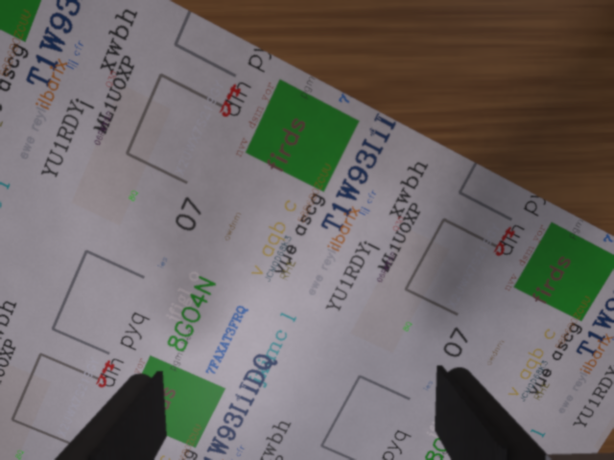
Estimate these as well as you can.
the spot at (587, 353) sideways distance from gripper	right: 11.8 cm
lateral correction for the sheet of paper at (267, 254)	left
tool-frame planar fingertip move to the spot at (4, 208)	left: 11.0 cm; up: 5.8 cm
the spot at (287, 31) relative offset (hand frame)	left: 0.5 cm; up: 12.2 cm; forward: 3.0 cm
gripper-frame vertical shift to the sheet of paper	up: 4.0 cm
fingertips to the sheet of paper along approach axis	3.1 cm
the spot at (4, 208) ahead of fingertips along the tool axis	3.0 cm
